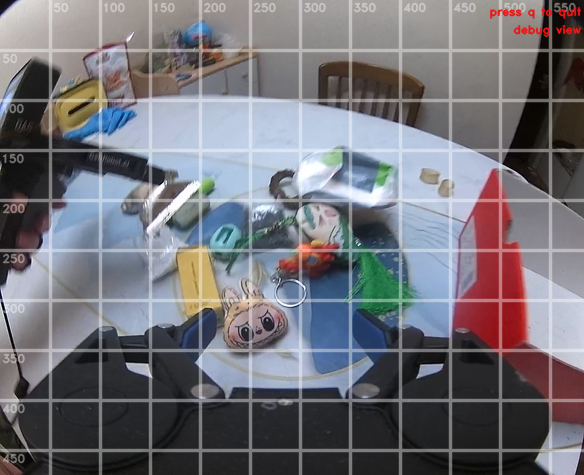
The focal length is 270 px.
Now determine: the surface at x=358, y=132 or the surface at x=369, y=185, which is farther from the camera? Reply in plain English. Seen from the camera, of the surface at x=358, y=132 and the surface at x=369, y=185 the further one is the surface at x=358, y=132.
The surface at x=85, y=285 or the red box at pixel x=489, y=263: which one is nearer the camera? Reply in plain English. In the comparison between the surface at x=85, y=285 and the red box at pixel x=489, y=263, the closer to the camera is the red box at pixel x=489, y=263.
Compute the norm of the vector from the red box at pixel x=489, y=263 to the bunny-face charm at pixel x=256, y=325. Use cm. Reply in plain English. Between the red box at pixel x=489, y=263 and the bunny-face charm at pixel x=256, y=325, the distance is 20.6 centimetres.
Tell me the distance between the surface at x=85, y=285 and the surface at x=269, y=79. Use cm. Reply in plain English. As the crow flies, the surface at x=85, y=285 to the surface at x=269, y=79 is 128.8 centimetres.
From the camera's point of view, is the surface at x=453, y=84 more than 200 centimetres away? no
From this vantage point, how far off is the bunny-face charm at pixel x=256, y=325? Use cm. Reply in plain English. The bunny-face charm at pixel x=256, y=325 sits 20.6 centimetres from the camera.
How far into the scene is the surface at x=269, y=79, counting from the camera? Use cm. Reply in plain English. The distance from the camera to the surface at x=269, y=79 is 116.9 centimetres.
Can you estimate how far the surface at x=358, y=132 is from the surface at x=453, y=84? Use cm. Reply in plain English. Measured point to point, the surface at x=453, y=84 and the surface at x=358, y=132 are 86.3 centimetres apart.
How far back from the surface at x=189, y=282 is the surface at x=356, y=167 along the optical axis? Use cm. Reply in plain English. With the surface at x=189, y=282 set to zero depth, the surface at x=356, y=167 sits at 5.7 centimetres.
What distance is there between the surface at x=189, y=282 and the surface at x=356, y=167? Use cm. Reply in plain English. The real-world distance between the surface at x=189, y=282 and the surface at x=356, y=167 is approximately 20.8 centimetres.
